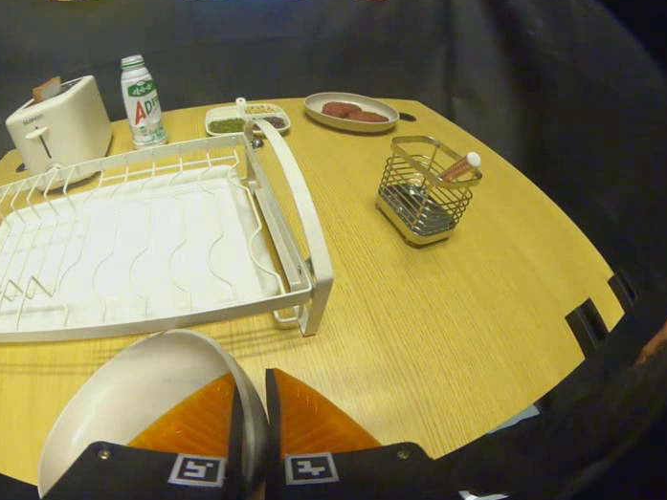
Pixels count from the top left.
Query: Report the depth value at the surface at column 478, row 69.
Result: 80.7cm
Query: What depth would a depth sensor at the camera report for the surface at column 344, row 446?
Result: 8.0cm
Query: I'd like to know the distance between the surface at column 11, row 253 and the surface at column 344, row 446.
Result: 43.2cm
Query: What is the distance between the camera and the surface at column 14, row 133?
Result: 23.7cm
